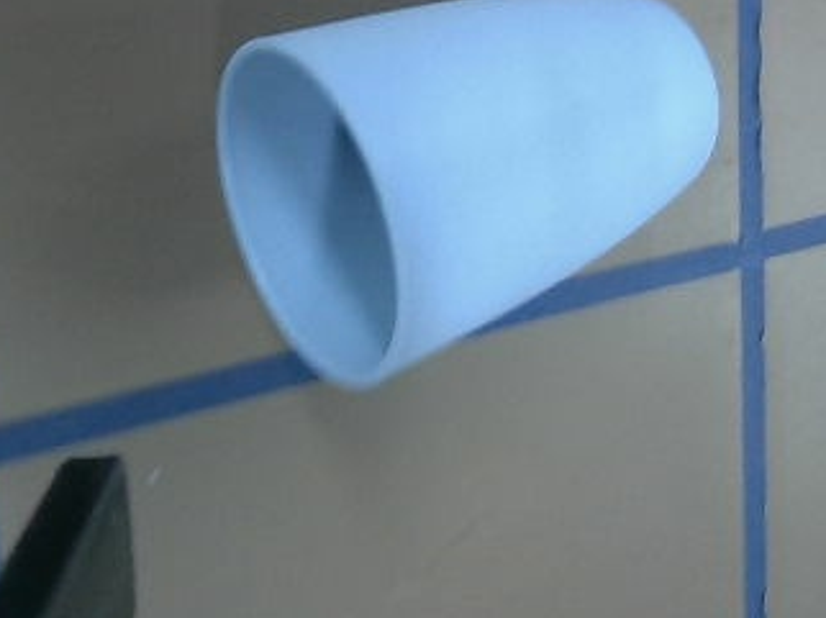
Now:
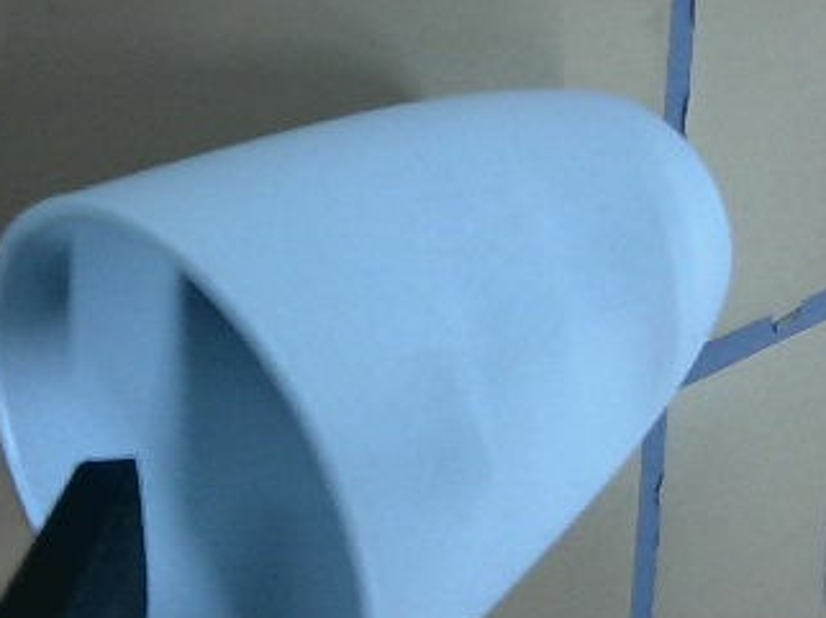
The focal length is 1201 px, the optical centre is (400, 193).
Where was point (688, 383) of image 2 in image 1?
[779, 250]
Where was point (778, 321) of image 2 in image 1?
out of view
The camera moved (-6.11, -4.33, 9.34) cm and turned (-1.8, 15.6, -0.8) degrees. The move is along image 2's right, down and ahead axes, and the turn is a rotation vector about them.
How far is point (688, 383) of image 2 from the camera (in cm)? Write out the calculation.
Match in image 1: (779, 250)
Lens distortion: small
Corrected for the turn = (779, 250) rotated by (1.8, -15.6, 0.8) degrees = (439, 213)
Parallax in x = 439 − 688 = -249 px
Pixels from centre = 439 − 400 = 39 px
Depth = (focal length × move right − pixels from centre × move ahead) / parallax = (1201 × (-6.11) − 39 × 9.34) / (-249) = (-7338.11 − 364.26) / (-249) = -7702.37 / (-249) = 30.9 cm
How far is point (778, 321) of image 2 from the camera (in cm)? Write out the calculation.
Match in image 1: out of view, so can't triangulate
Estimated depth ≈ 34.3 cm
